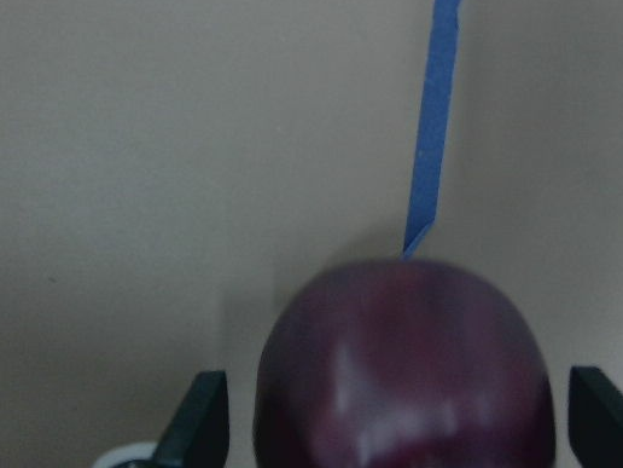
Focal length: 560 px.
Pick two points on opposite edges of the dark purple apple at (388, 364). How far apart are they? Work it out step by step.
Actual size ≈ 8.9 cm
Edges: (260, 364), (543, 364)
Size in pixels = 543 - 260 = 283 px
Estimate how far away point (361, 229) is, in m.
0.19
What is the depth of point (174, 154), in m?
0.18
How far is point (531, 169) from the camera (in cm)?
19.8
